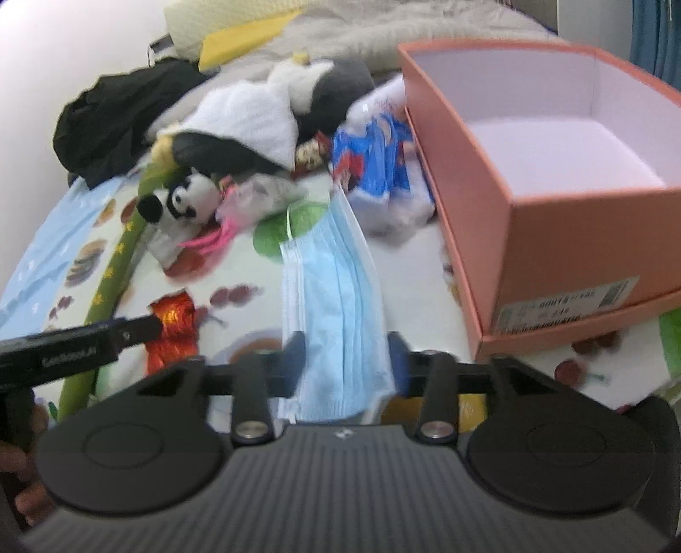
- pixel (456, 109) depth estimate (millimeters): 370
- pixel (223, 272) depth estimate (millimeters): 286
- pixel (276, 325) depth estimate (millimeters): 231
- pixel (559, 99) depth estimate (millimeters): 333
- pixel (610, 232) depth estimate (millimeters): 96
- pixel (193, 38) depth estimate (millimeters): 1416
